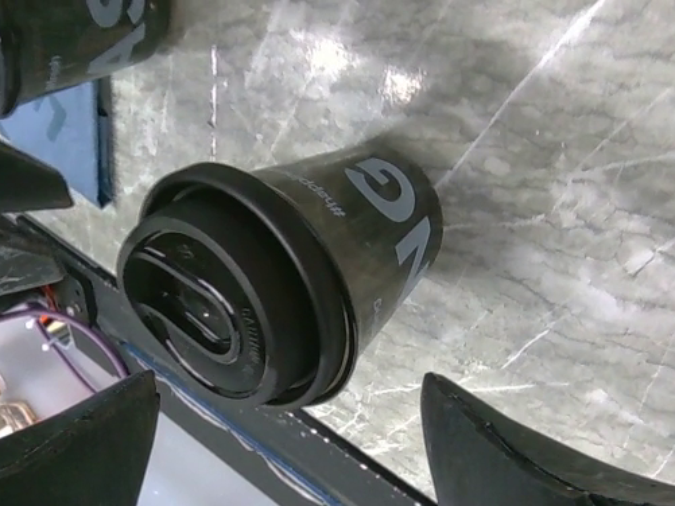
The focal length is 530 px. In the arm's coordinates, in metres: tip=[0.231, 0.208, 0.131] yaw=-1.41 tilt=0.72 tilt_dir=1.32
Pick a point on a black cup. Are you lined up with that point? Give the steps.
Black cup: at (266, 275)
Where the gripper would land if it went straight down: (327, 352)
Gap right in the image ~ -0.015 m
Gap up in the image ~ 0.026 m
Image right, in the arm's axes = (cos(yaw), sin(yaw)) = (cos(-1.41), sin(-1.41)) = (0.160, -0.987)
Image up, in the arm's axes = (-sin(yaw), cos(yaw)) = (0.987, 0.160)
Move = gap right * image right + gap up * image up = -0.015 * (0.160, -0.987) + 0.026 * (0.987, 0.160) = (0.023, 0.019) m
Target = tip + move = (0.231, 0.208) + (0.023, 0.019) = (0.254, 0.227) m
Distance to move = sqrt(0.023**2 + 0.019**2) = 0.030 m
Lined up (within 0.02 m)? 0.030 >= 0.02, so no
